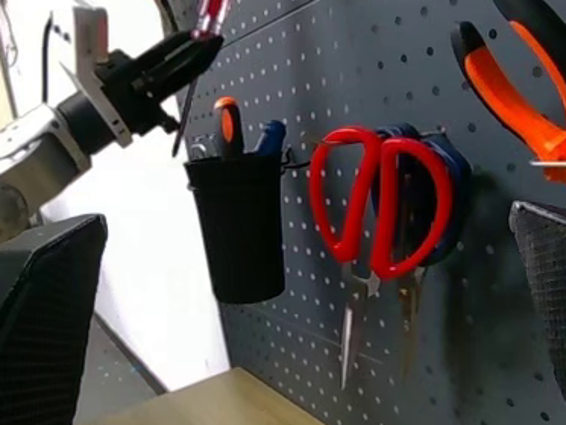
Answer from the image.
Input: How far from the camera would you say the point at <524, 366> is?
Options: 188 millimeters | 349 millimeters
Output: 349 millimeters
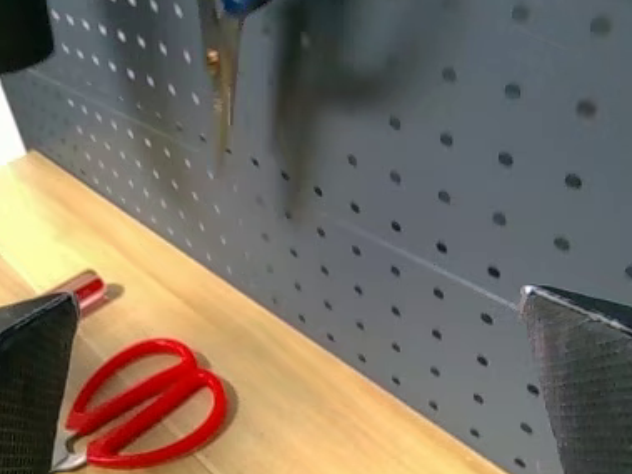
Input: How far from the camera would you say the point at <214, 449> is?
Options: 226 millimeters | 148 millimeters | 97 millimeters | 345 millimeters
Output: 345 millimeters
